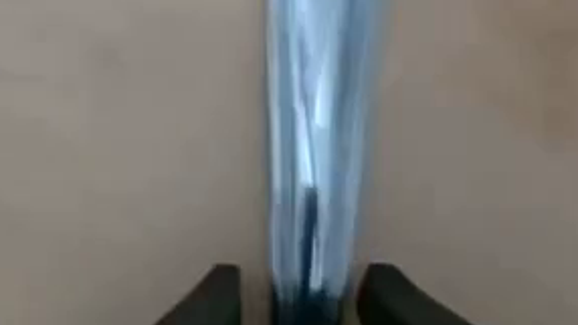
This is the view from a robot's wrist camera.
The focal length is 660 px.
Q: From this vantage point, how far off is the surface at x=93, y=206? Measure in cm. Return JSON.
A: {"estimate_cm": 7.3}
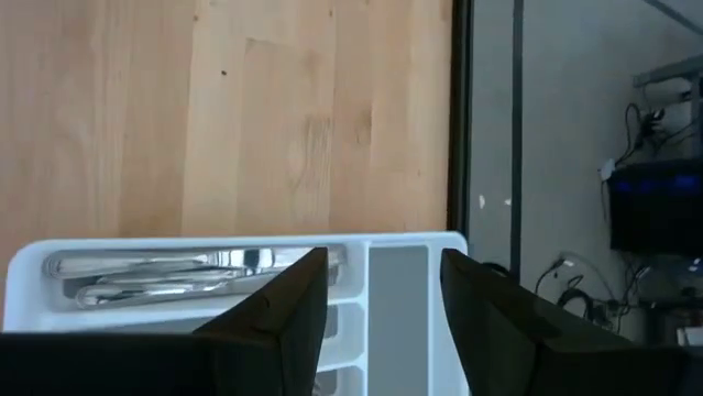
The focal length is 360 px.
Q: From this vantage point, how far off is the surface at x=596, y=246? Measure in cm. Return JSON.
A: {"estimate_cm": 203.2}
